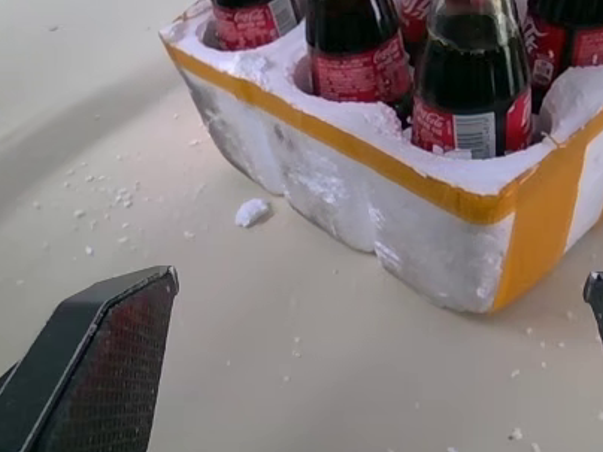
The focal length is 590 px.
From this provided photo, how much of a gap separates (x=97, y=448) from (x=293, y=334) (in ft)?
0.839

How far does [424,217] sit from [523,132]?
0.054 metres

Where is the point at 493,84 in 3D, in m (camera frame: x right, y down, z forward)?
(0.074, -0.055, 0.229)

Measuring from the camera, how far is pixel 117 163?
462 millimetres

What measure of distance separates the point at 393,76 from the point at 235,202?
150 mm

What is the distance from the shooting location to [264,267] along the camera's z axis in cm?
35.6

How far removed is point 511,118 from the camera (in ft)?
0.788

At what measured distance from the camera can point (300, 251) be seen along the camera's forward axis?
14.14 inches

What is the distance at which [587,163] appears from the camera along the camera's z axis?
10.40 inches

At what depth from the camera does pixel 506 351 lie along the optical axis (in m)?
0.291

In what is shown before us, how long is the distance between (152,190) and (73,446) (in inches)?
14.93

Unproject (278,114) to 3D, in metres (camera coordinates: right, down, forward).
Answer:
(-0.012, -0.057, 0.304)

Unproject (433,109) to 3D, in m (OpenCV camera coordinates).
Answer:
(0.054, -0.048, 0.245)

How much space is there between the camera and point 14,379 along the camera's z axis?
6.4 centimetres

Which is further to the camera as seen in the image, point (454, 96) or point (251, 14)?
point (251, 14)

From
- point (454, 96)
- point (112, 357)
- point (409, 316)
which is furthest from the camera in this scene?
point (409, 316)

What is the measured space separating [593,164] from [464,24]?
0.100m

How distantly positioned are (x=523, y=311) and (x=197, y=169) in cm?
24.8

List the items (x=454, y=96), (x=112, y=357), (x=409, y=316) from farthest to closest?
(x=409, y=316)
(x=454, y=96)
(x=112, y=357)

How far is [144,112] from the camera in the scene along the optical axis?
50.5cm

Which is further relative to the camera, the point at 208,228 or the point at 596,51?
the point at 208,228

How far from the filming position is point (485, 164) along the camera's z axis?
0.770 ft

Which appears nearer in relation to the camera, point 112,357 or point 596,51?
point 112,357
